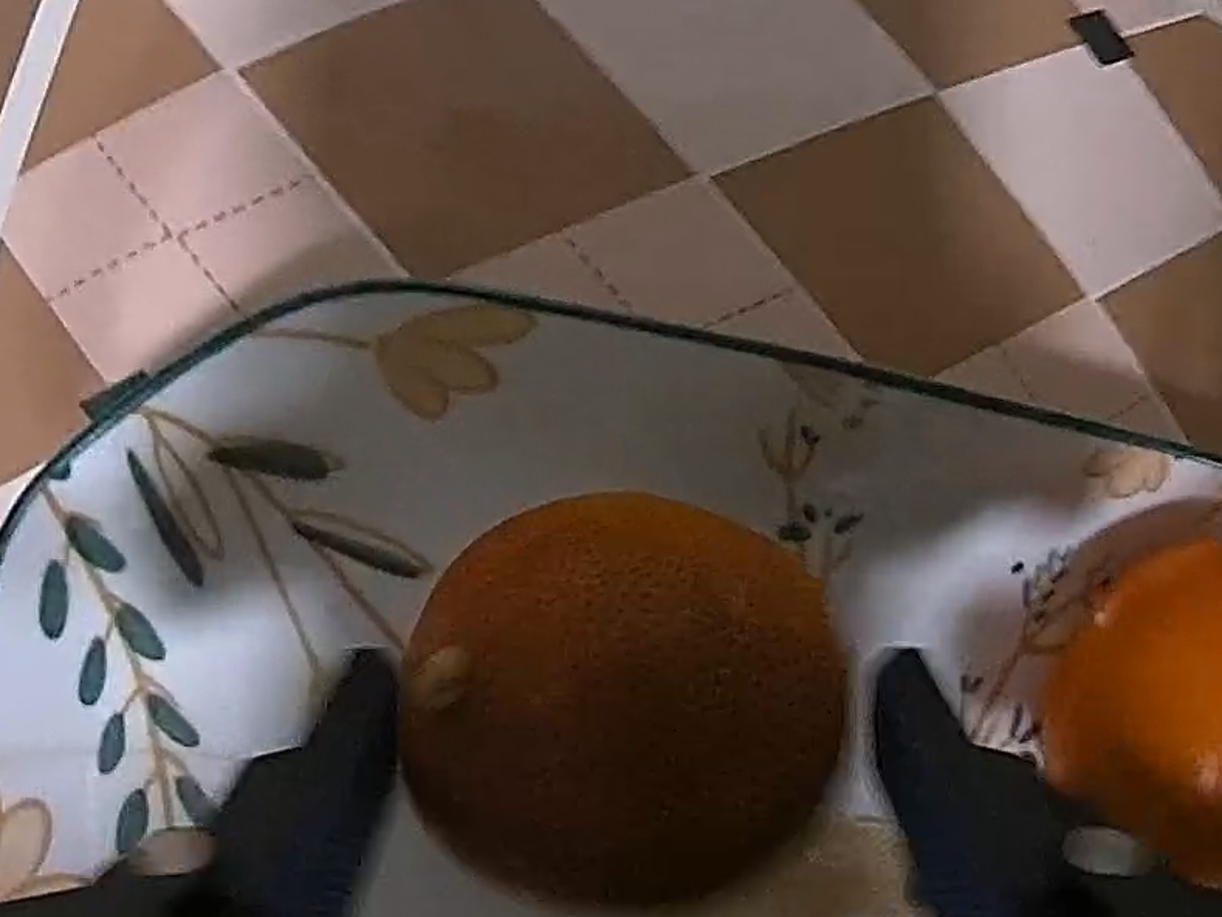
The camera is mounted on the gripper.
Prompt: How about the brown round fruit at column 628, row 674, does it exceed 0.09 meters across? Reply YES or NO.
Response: NO

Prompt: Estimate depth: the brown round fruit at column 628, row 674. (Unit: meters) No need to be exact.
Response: 0.09

